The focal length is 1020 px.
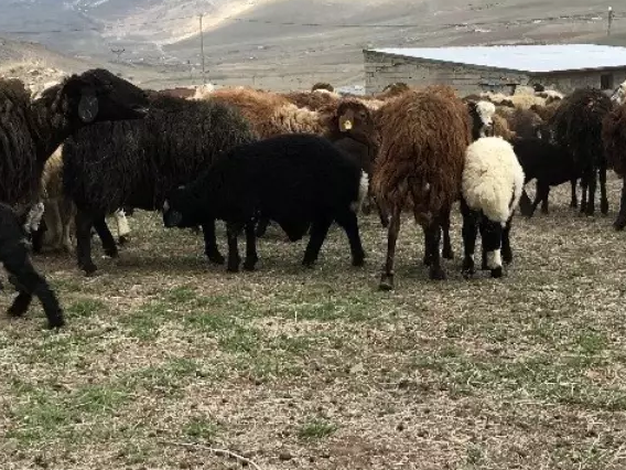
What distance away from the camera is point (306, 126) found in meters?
14.3

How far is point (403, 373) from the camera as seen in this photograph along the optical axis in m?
7.45

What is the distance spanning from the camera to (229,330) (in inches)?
334

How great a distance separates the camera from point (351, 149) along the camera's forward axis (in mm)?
13164

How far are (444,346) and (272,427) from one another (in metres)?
2.04

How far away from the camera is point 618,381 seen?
7197 millimetres

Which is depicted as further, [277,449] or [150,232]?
[150,232]

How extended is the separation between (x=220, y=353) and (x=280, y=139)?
11.8 ft

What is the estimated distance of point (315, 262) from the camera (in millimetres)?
11335

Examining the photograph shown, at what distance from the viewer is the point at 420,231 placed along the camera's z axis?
13.2 meters

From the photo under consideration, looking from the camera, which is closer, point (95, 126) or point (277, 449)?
point (277, 449)

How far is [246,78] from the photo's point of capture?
78.6 metres

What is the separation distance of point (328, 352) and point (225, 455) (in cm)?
202

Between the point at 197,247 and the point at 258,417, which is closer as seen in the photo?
the point at 258,417

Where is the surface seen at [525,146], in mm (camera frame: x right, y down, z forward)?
(2881, -1208, 13922)

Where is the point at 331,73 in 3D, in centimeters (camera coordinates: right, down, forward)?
(141, -1261, 7946)

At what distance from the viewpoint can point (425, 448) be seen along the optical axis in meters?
6.17

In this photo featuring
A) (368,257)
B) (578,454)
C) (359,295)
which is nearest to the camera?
(578,454)

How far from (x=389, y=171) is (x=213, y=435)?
448cm

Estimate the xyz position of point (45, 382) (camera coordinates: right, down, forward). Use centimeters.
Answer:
(-191, 105, 727)

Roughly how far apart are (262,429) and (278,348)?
162 cm

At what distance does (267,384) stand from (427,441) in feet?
4.71

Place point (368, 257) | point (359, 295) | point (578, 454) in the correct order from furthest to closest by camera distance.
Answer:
1. point (368, 257)
2. point (359, 295)
3. point (578, 454)
